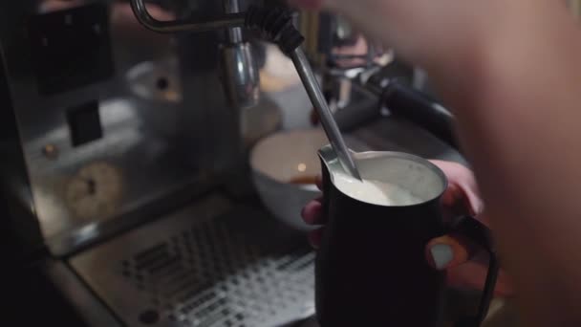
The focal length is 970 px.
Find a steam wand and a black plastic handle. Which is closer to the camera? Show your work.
Steam wand: at (290, 47), depth ≈ 63.6 cm
Black plastic handle: at (419, 111), depth ≈ 82.6 cm
Depths: 63.6 < 82.6
Closer to the camera: steam wand
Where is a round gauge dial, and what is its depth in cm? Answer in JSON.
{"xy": [95, 191], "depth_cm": 92.0}
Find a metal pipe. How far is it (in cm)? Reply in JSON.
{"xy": [324, 112], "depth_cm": 65.7}
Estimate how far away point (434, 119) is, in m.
0.817
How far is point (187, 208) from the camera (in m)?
0.997
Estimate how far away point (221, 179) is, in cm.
101.9
